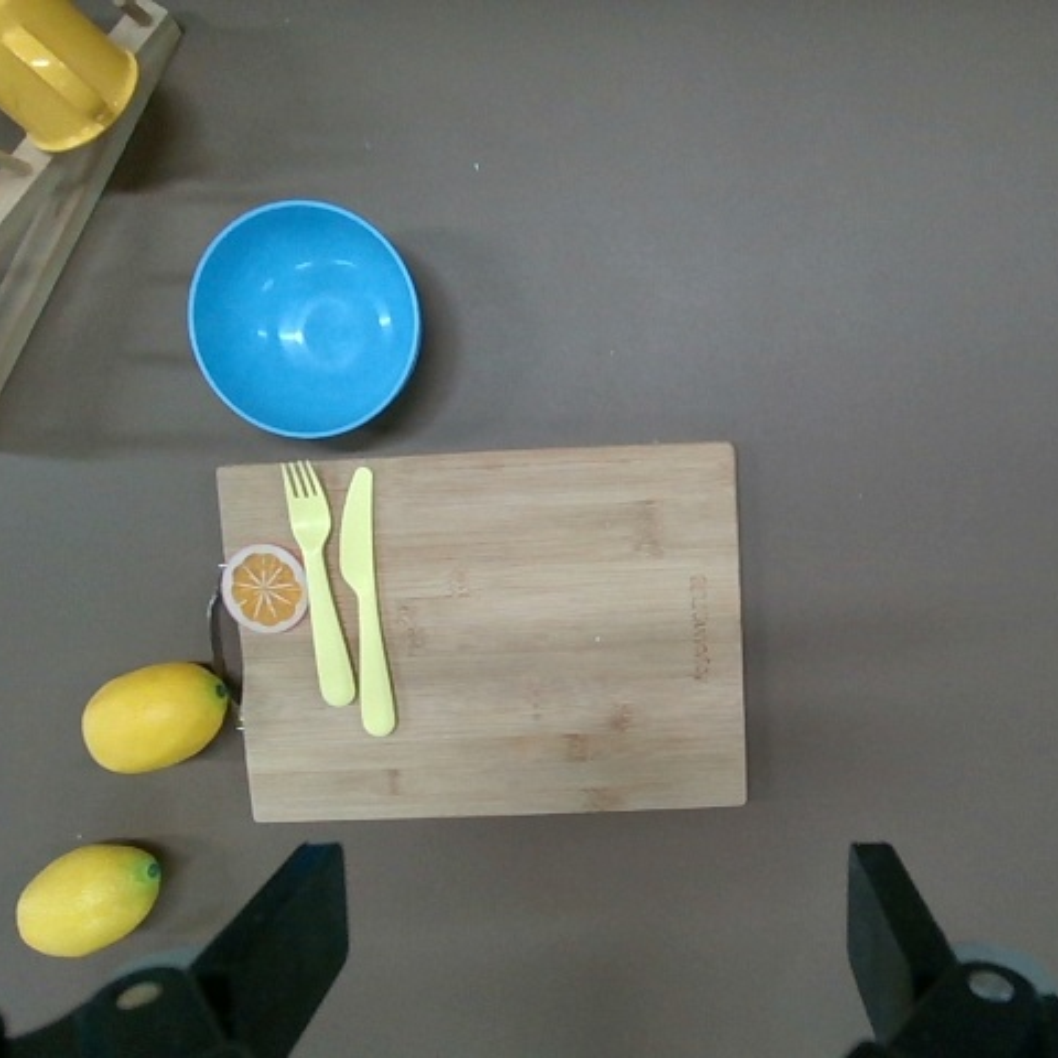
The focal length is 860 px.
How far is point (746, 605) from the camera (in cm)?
55.9
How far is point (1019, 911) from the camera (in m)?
0.579
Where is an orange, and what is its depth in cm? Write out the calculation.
Location: (261, 585)
Edge pixels: (263, 545), (263, 631)
Span in pixels = 631 − 545 = 86 px
Actual span ≈ 5.5 cm
Depth = focal length × actual span ÷ span in pixels = 860 × 5.5 ÷ 86 = 55.0 cm
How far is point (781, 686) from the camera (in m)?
0.565
